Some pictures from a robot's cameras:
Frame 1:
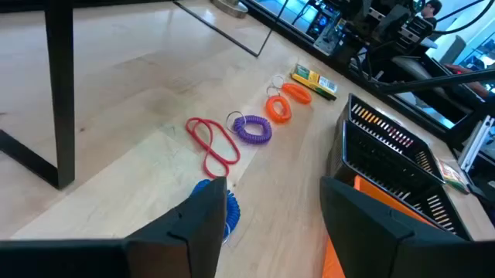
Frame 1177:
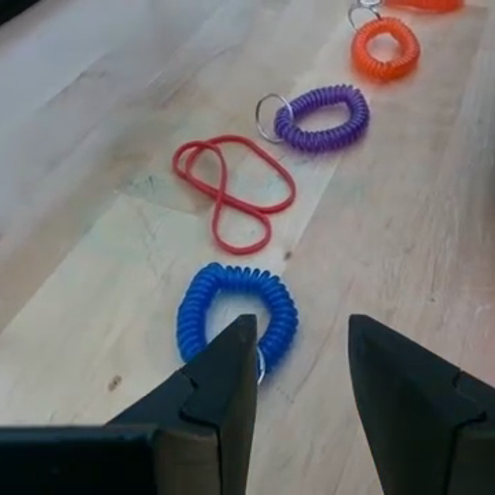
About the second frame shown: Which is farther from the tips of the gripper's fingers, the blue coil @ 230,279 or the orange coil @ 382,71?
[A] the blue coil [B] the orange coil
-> B
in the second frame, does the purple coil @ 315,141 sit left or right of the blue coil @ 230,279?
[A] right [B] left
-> A
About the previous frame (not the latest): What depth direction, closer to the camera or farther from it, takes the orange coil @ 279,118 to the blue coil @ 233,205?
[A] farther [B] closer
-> B
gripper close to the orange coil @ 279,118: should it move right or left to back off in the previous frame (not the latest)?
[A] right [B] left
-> B
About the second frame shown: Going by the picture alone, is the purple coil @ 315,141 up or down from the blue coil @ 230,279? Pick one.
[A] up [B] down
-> A
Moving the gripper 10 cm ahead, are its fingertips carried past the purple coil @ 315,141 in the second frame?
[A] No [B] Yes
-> A
